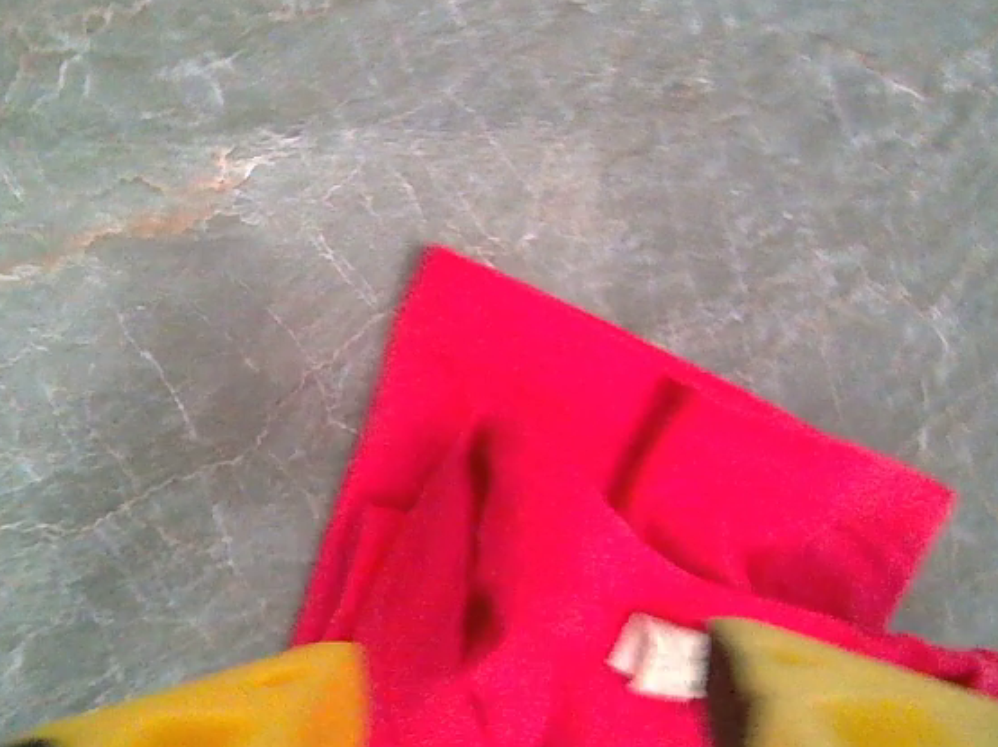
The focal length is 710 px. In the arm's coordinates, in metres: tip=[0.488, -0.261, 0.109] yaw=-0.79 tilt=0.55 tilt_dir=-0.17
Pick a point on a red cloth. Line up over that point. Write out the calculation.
Red cloth: at (553, 481)
Going straight down, the gripper lands at: (369, 495)
Error right in the image ≈ 0.043 m
Error up in the image ≈ 0.001 m
Image right, in the arm's axes = (cos(yaw), sin(yaw)) = (cos(-0.79), sin(-0.79)) = (0.704, -0.710)
Image up, in the arm's axes = (-sin(yaw), cos(yaw)) = (0.710, 0.704)
Move = error right × image right + error up × image up = 0.043 × (0.704, -0.710) + 0.001 × (0.710, 0.704) = (0.031, -0.030) m
Goal = tip + move = (0.488, -0.261) + (0.031, -0.030) = (0.519, -0.291) m
Distance to move = √(0.031² + (-0.030)²) = 0.043 m
Lined up to begin with (within 0.02 m)? 0.043 ≥ 0.02, so no
